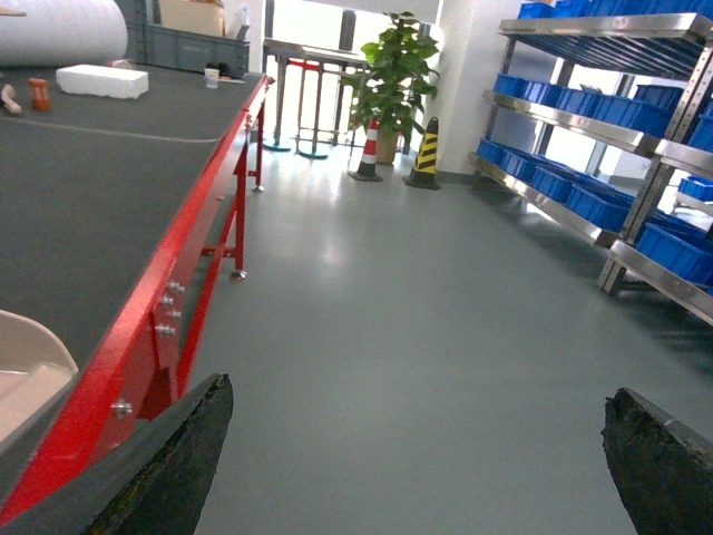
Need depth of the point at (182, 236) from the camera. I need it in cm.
~72.0 cm
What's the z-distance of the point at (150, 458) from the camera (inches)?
~2.8 in
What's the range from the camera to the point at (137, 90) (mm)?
~1699 mm
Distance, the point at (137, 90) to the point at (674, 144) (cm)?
~245.5 cm
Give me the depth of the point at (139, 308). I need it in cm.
~53.5 cm
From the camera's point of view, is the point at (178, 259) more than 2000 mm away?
nope
